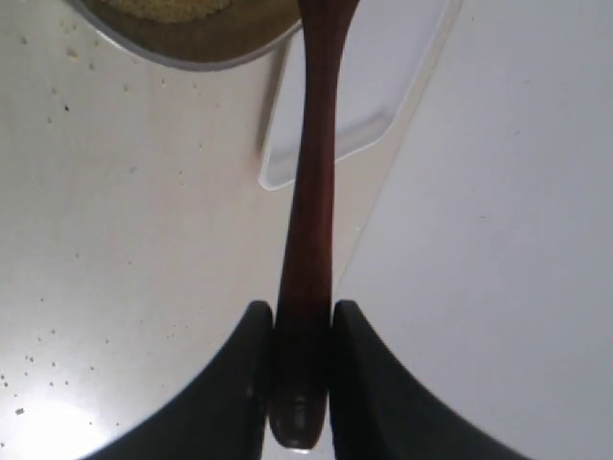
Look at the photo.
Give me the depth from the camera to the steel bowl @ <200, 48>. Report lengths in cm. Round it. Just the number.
16
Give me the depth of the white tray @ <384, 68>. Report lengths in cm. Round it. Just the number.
41
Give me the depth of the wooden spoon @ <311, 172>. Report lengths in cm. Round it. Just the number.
11
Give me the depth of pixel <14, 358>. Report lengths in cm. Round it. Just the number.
28
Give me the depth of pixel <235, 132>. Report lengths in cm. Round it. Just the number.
31
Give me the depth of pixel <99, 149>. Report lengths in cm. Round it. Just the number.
23
